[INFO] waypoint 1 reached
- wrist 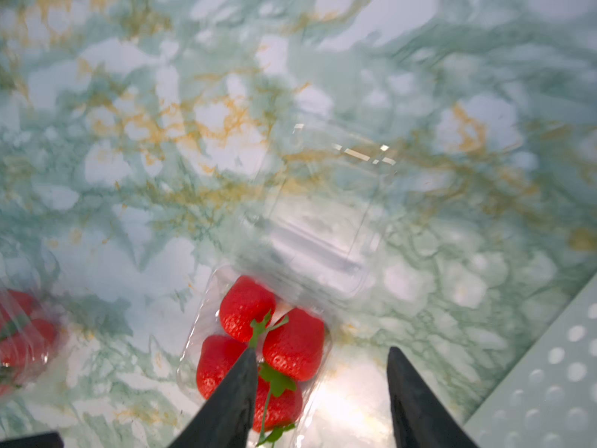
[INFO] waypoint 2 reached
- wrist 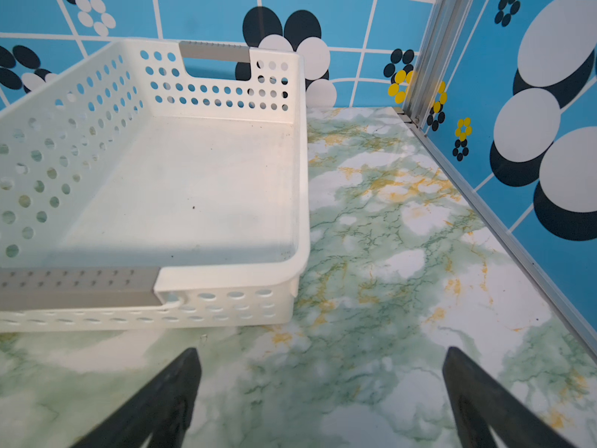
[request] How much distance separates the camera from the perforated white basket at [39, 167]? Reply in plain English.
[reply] The photo places the perforated white basket at [39, 167] at a depth of 20 centimetres.
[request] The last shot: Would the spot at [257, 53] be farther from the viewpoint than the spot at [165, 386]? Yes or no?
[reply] yes
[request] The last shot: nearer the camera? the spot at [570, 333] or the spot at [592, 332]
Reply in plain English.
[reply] Comparing the spot at [570, 333] and the spot at [592, 332], the smaller distance from the camera belongs to the spot at [570, 333].
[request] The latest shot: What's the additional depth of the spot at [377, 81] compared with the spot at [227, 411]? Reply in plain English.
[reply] Behind the spot at [227, 411], at a greater camera distance, sits the spot at [377, 81], by 28 centimetres.
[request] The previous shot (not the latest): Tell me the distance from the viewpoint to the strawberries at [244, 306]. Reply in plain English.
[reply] The camera sees the strawberries at [244, 306] at a depth of 18 centimetres.
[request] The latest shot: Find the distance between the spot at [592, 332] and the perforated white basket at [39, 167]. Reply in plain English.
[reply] The spot at [592, 332] and the perforated white basket at [39, 167] sit about 51 centimetres from each other.
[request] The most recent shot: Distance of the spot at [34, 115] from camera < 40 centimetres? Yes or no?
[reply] yes
